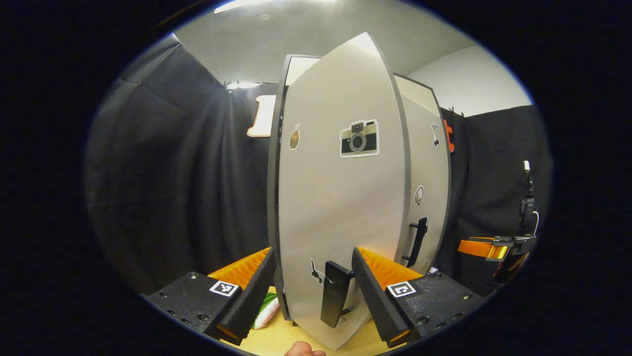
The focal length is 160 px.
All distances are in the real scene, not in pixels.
measured distance the spot at pixel (238, 151) to the spot at pixel (231, 202) = 25.4 cm
estimated depth of the spot at pixel (231, 202) = 60.8 cm
distance from camera to the spot at pixel (239, 212) = 61.8 cm
the spot at pixel (211, 249) depth (from camera) = 51.4 cm
less depth (the spot at pixel (225, 278) vs the spot at pixel (235, 155)) = The spot at pixel (225, 278)
the spot at pixel (224, 104) camera depth = 58.6 cm
the spot at pixel (211, 249) / the spot at pixel (235, 155) distance = 48.7 cm
